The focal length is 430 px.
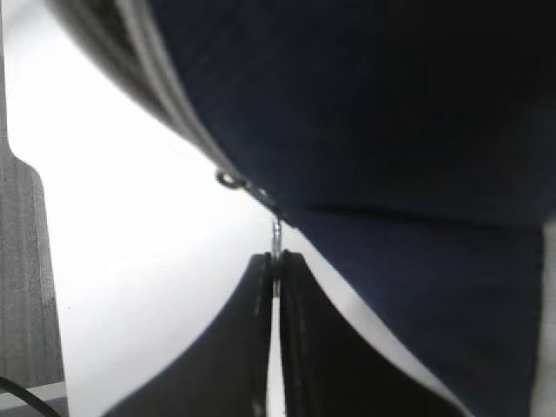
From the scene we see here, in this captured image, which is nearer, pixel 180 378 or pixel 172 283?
pixel 180 378

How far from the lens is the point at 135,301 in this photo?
0.225m

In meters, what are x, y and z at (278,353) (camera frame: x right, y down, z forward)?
(0.000, 0.040, 0.108)

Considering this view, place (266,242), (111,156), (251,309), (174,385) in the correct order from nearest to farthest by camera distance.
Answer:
(174,385), (251,309), (266,242), (111,156)

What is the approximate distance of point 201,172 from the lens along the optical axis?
25.1 centimetres

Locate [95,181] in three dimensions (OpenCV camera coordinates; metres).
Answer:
(-0.120, -0.008, 0.278)

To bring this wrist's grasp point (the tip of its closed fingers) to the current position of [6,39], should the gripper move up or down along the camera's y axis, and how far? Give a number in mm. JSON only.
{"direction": "up", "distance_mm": 174}

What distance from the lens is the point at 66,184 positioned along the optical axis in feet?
0.939

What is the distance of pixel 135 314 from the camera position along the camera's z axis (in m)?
0.221

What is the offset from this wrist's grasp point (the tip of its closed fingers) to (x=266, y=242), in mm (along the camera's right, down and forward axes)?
(-6, 0, 92)

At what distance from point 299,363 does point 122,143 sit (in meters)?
0.250

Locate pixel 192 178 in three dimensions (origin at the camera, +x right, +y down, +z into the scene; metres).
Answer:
(-0.052, -0.008, 0.251)

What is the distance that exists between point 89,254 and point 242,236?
0.098 metres

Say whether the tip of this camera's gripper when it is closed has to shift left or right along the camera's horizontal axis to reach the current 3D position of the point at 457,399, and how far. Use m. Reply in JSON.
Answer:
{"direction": "right", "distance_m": 0.064}

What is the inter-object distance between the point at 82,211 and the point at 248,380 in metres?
0.238

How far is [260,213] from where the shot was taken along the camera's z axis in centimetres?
22.3

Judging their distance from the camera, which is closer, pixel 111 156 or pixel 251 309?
pixel 251 309

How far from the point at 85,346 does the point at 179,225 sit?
3.03 inches

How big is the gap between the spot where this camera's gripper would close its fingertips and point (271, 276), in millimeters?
20

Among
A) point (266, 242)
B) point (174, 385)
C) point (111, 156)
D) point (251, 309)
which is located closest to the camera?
point (174, 385)

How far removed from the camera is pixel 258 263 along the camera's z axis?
0.108 meters

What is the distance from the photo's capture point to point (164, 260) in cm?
23.1

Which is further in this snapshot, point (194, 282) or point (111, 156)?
point (111, 156)

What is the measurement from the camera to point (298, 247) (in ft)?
0.678

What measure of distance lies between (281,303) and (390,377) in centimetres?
4.0

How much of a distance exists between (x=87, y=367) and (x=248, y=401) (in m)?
0.193

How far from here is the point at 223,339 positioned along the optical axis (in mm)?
77
